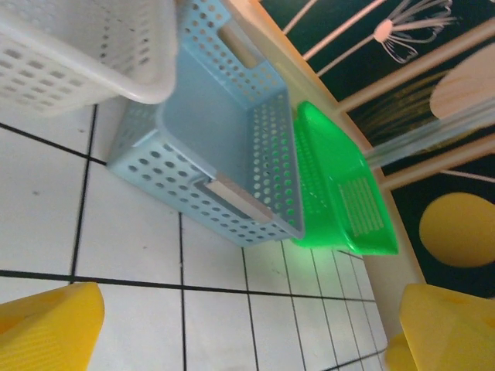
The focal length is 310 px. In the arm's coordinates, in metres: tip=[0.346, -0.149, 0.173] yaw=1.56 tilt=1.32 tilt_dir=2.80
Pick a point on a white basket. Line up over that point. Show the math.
White basket: at (73, 54)
Going straight down, the gripper lands at: (19, 362)
Gap right in the image ≈ -0.071 m, after correcting for the viewing angle (in raw pixels, the point is right of the landing spot)
Gap up in the image ≈ 0.111 m
Image right, in the arm's axes = (cos(yaw), sin(yaw)) = (cos(1.56), sin(1.56)) = (0.011, 1.000)
Image up, in the arm's axes = (-sin(yaw), cos(yaw)) = (-1.000, 0.011)
Move = gap right × image right + gap up × image up = -0.071 × (0.011, 1.000) + 0.111 × (-1.000, 0.011) = (-0.112, -0.070) m
Target = tip + move = (0.346, -0.149) + (-0.112, -0.070) = (0.234, -0.219) m
Distance to move = √((-0.112)² + (-0.070)²) = 0.132 m
Already lined up (within 0.02 m)? 0.132 ≥ 0.02, so no
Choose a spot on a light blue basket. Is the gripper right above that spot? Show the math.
Light blue basket: at (210, 151)
Going straight down, the gripper lands at: (19, 362)
Gap right in the image ≈ 0.112 m
Gap up in the image ≈ 0.258 m
Image right, in the arm's axes = (cos(yaw), sin(yaw)) = (cos(1.56), sin(1.56)) = (0.011, 1.000)
Image up, in the arm's axes = (-sin(yaw), cos(yaw)) = (-1.000, 0.011)
Move = gap right × image right + gap up × image up = 0.112 × (0.011, 1.000) + 0.258 × (-1.000, 0.011) = (-0.257, 0.115) m
Target = tip + move = (0.346, -0.149) + (-0.257, 0.115) = (0.089, -0.034) m
Distance to move = √((-0.257)² + 0.115²) = 0.282 m
Lined up (within 0.02 m)? 0.282 ≥ 0.02, so no
